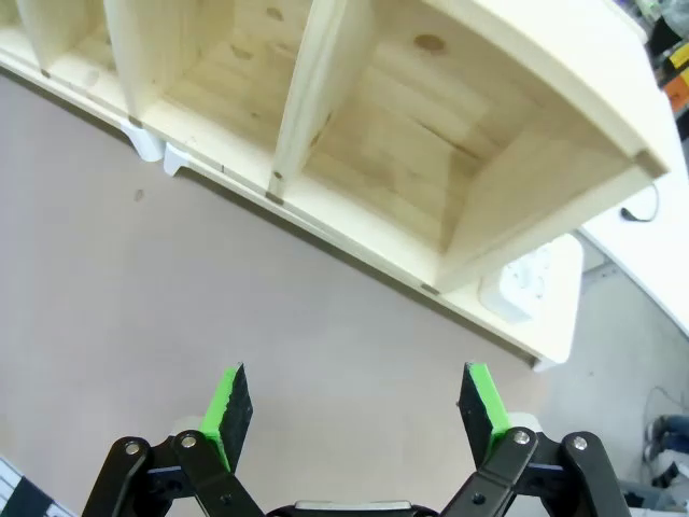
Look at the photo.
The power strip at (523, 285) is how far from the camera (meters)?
0.410 meters
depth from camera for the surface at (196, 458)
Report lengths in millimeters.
84 millimeters
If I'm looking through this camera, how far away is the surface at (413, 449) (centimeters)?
41.0 centimeters
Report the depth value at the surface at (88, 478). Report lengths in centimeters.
29.9 centimeters
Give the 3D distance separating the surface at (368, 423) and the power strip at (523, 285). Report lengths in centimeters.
23.3 centimeters
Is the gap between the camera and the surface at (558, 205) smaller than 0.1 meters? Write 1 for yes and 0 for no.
0
